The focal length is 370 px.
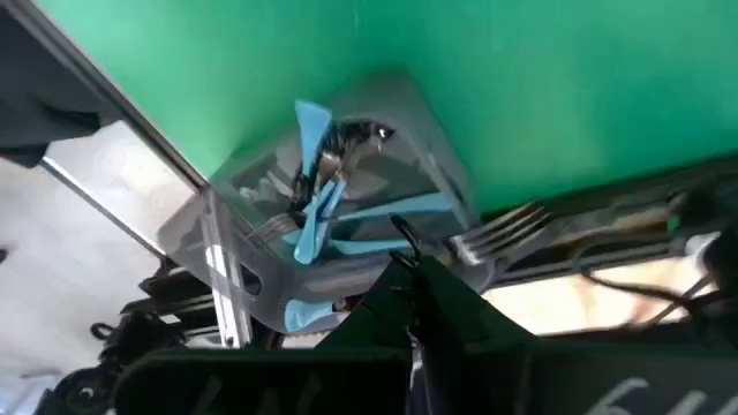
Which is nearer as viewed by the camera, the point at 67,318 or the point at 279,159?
the point at 279,159

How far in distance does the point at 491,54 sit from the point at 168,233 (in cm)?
24.8

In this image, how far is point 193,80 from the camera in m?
0.263

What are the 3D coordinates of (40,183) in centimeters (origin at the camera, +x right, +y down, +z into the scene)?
(-143.3, -10.3, 159.4)

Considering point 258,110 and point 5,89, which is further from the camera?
point 5,89

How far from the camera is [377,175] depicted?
266 mm

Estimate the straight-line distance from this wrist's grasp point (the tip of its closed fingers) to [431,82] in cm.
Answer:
16.2

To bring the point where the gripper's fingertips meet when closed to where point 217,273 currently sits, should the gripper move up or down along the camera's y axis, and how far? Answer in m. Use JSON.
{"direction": "down", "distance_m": 0.033}

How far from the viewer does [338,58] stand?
0.772 ft

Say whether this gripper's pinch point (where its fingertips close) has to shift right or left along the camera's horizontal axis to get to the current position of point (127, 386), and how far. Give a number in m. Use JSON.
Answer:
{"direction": "left", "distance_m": 0.034}

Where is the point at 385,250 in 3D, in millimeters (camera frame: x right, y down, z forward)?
(9, 36, 313)

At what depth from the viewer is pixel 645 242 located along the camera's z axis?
28.1cm

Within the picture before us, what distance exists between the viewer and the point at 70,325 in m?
2.296

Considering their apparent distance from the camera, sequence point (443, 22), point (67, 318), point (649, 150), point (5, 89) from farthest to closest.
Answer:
point (67, 318), point (5, 89), point (649, 150), point (443, 22)

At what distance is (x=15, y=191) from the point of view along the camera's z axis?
164.1 cm

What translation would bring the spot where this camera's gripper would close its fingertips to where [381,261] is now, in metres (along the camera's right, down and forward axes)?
(-0.005, 0.026, 0.207)

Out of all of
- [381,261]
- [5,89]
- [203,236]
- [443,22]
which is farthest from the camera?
[5,89]

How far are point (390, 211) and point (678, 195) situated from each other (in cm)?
18.9

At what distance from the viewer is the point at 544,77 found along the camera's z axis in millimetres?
223

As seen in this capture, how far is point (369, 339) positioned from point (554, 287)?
33.3cm

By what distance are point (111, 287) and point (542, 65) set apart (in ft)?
7.920

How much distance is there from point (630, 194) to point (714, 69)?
0.086m

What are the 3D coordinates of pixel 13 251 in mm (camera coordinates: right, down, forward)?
(-1861, 227, 1914)

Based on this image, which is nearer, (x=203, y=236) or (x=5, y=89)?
(x=203, y=236)

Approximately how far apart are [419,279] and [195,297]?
442 mm

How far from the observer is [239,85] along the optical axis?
0.854 feet

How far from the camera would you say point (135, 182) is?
1.542 m
